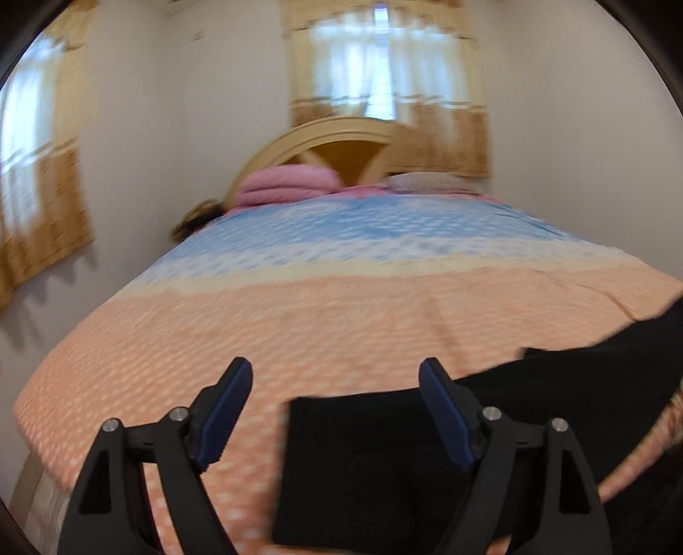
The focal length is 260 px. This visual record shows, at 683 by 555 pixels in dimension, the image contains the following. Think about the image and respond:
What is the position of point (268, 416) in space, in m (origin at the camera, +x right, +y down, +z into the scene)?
(-0.059, 0.114, 0.216)

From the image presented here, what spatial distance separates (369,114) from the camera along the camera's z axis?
1.57 metres

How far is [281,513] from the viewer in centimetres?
12.5

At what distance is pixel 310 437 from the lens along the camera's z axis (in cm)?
17.1

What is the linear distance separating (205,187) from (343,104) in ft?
4.07

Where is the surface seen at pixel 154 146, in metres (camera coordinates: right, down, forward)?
(-1.400, -1.146, 1.461)

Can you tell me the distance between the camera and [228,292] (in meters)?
0.46

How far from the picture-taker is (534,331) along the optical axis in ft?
0.84

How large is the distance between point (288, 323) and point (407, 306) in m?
0.17

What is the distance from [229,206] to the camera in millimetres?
1806

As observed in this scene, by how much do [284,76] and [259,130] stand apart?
1.593 feet

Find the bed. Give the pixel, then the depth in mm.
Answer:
(299, 320), 362 mm

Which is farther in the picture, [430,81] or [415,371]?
[430,81]

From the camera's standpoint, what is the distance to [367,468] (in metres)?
0.15

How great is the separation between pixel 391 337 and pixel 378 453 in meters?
0.17

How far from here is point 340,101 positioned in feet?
5.00

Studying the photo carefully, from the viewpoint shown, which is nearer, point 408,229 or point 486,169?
point 408,229

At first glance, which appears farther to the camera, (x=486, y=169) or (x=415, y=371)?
(x=486, y=169)
